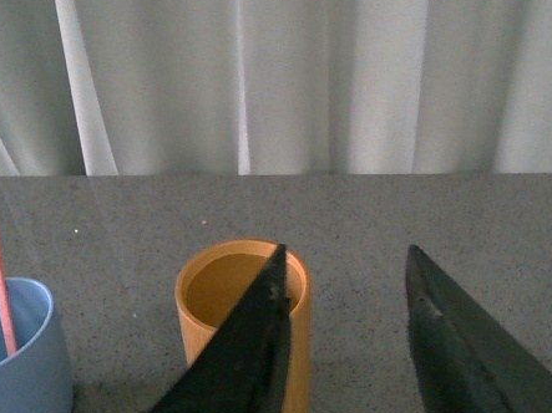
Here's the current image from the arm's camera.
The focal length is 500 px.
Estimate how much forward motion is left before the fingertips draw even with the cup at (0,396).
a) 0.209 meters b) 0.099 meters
b

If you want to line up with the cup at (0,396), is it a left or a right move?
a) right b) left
b

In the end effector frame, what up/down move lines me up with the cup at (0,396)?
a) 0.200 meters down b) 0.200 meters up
a

